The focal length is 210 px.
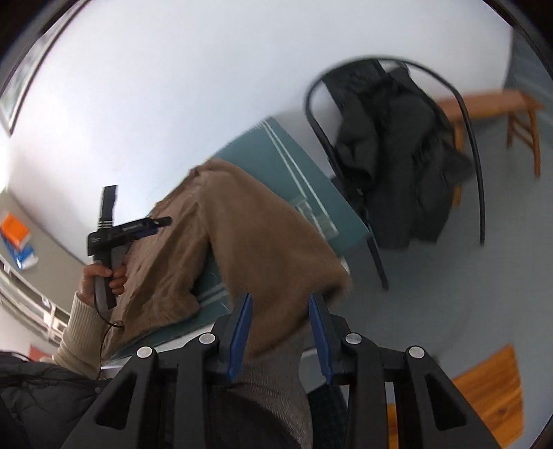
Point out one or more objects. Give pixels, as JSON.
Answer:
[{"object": "brown sleeve", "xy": [277, 249]}]

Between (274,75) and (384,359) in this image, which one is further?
(274,75)

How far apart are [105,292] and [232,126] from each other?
715 millimetres

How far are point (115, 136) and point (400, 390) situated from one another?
3.364ft

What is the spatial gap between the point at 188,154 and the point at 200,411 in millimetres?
893

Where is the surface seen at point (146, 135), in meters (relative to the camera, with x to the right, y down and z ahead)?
(-0.518, -0.409, 0.663)

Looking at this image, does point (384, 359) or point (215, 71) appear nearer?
point (384, 359)

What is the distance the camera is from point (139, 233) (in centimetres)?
24.4

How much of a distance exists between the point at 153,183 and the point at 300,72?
767mm

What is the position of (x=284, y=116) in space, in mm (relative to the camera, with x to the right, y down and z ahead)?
(31, -459, 709)

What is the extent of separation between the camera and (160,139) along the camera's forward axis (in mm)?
692

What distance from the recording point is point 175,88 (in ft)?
1.817

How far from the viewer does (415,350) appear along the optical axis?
0.198 ft

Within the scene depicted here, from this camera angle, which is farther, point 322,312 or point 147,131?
point 147,131

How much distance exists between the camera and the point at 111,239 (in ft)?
0.706

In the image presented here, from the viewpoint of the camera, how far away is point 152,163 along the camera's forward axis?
760 millimetres

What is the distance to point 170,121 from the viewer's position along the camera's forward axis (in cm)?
64.7

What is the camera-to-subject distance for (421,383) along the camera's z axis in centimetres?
4.6
